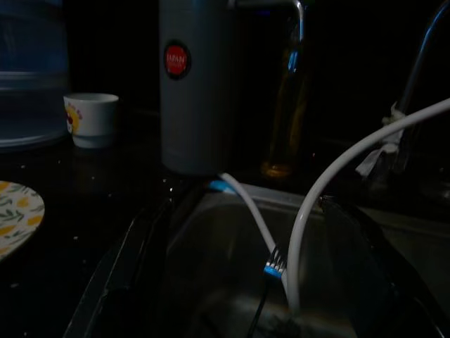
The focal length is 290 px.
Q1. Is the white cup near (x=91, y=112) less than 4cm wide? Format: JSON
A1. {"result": false}

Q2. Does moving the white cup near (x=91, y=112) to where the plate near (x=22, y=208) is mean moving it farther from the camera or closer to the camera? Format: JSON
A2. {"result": "closer"}

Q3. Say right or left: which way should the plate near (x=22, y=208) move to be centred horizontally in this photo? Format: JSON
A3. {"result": "right"}

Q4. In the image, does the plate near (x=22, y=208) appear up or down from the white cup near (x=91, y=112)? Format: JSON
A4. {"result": "down"}

